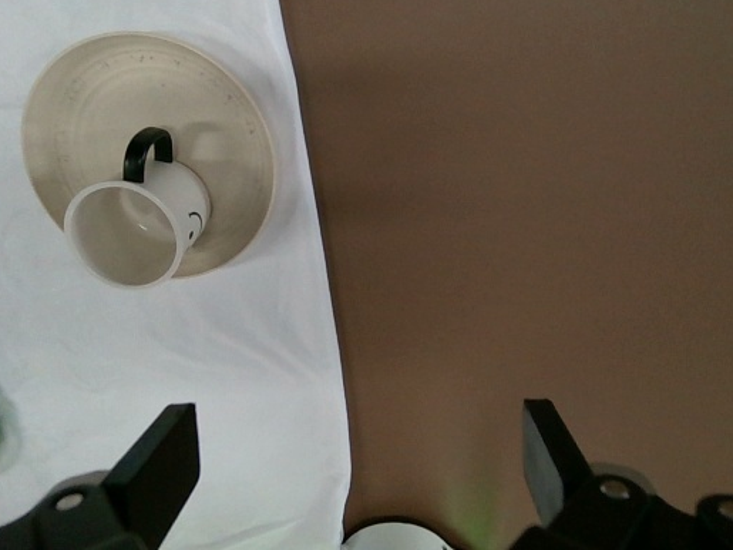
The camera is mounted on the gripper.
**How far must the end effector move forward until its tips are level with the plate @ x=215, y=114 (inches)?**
Looks like 13.4 inches.

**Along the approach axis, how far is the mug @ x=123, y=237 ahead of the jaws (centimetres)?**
I'd say 35.8 centimetres.

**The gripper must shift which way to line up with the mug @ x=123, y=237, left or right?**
The mug @ x=123, y=237? left.

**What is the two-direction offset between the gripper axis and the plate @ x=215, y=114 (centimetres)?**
You'd move 14.8 centimetres left and 10.6 centimetres up.

